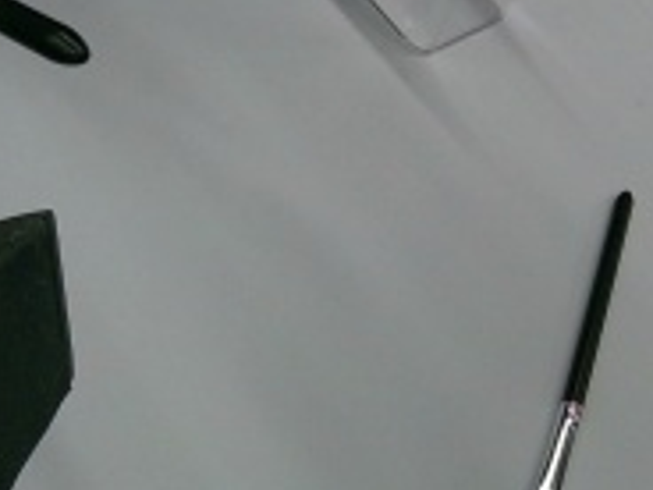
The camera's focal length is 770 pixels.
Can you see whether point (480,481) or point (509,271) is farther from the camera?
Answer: Point (509,271) is the farther one.
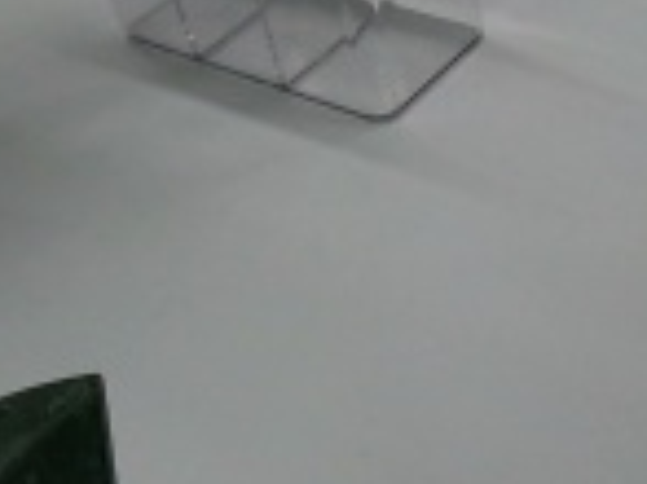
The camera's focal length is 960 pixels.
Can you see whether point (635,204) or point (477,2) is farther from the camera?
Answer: Point (477,2) is the farther one.
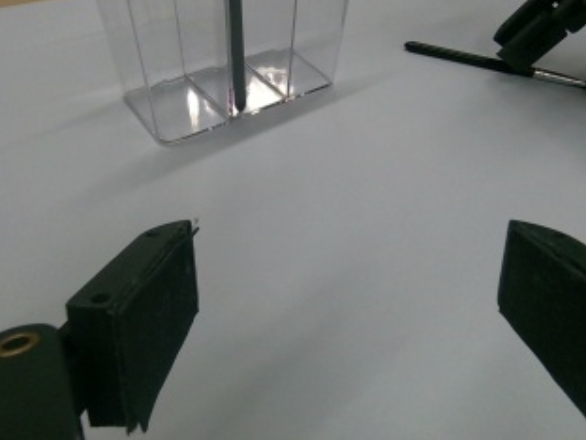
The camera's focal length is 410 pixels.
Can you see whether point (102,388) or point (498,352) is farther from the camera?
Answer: Point (498,352) is the farther one.
